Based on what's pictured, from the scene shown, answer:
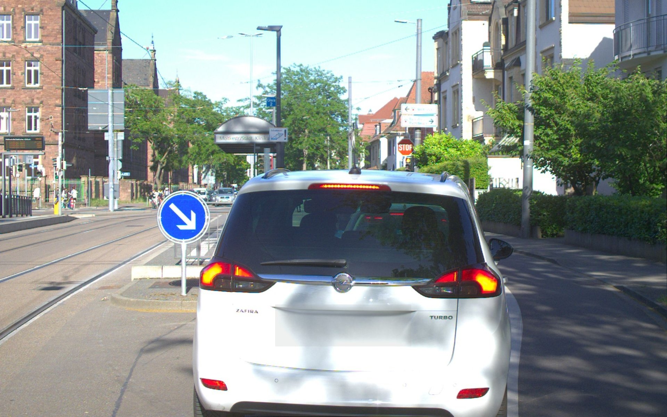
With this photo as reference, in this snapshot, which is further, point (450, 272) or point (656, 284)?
point (656, 284)

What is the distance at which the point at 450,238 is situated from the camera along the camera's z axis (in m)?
6.32

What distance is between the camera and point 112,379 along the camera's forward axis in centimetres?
945

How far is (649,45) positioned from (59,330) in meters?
29.7

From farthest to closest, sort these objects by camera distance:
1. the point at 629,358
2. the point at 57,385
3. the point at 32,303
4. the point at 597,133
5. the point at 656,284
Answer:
the point at 597,133
the point at 656,284
the point at 32,303
the point at 629,358
the point at 57,385

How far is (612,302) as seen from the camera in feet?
54.8

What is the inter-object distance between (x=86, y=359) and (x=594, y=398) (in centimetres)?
442

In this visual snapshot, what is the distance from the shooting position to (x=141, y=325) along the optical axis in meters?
13.0

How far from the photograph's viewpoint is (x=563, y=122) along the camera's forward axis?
34.7 meters

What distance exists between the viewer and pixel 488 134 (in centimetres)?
6692

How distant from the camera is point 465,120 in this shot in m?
70.2

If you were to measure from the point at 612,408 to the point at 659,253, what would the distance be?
652 inches

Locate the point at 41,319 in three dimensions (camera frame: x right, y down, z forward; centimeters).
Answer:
(-336, 132, 1380)

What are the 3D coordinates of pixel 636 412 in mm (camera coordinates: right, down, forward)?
(2170, 1473, 8473)

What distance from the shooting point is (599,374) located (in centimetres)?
1025

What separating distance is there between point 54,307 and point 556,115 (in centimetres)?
2196

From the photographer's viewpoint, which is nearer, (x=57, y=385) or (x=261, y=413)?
(x=261, y=413)

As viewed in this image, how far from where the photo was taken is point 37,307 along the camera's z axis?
1514 cm

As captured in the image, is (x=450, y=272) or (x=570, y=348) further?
(x=570, y=348)

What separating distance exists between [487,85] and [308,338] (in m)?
61.6

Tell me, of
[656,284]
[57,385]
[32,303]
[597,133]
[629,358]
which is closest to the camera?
[57,385]

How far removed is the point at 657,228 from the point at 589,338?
495 inches

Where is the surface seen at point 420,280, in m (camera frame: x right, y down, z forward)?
(0.47, 0.40, 6.26)
